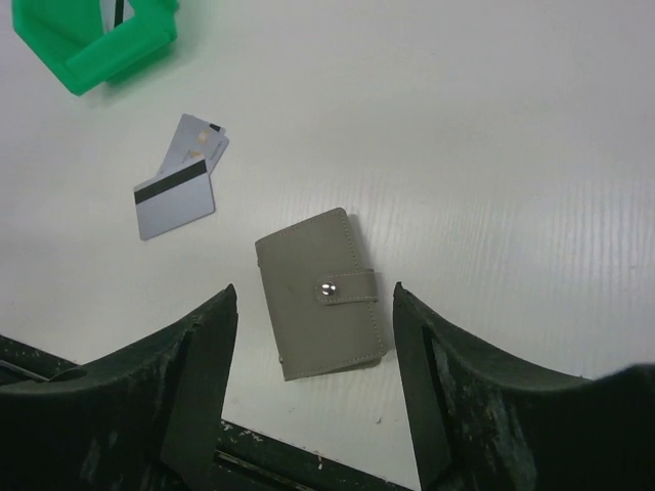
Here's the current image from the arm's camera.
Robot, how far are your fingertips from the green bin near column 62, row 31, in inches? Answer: 16.1 in
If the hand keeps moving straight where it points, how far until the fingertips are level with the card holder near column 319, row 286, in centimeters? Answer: 7.3 cm
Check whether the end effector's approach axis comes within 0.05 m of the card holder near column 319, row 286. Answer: no
